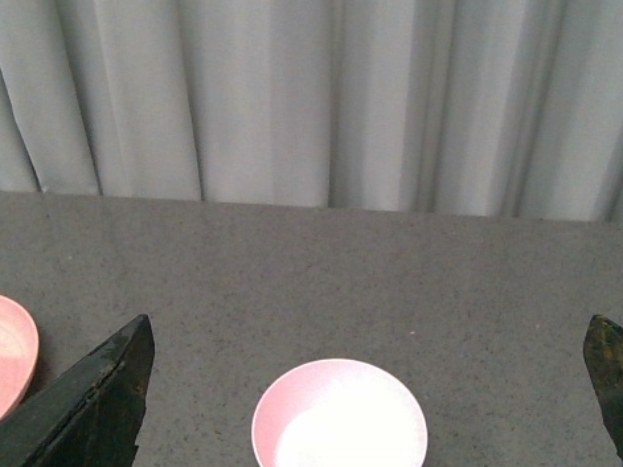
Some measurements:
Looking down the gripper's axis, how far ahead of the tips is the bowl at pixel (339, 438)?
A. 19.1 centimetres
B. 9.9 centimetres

A. 19.1 centimetres

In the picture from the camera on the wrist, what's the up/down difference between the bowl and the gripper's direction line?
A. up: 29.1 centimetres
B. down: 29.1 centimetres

B. down: 29.1 centimetres

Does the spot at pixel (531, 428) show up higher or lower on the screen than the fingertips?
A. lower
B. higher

A. lower

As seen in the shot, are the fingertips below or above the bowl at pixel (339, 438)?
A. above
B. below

A. above

